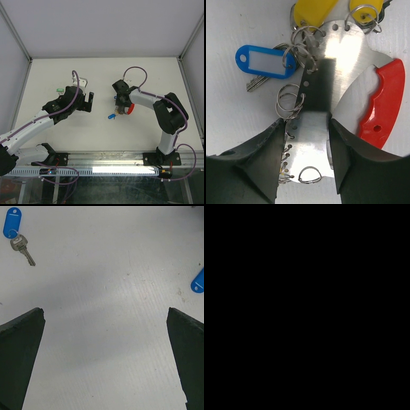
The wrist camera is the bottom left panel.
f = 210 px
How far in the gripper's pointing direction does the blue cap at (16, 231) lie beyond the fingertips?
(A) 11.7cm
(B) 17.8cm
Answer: (B) 17.8cm
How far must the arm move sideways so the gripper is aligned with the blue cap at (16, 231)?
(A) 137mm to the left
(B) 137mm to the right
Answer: (A) 137mm to the left
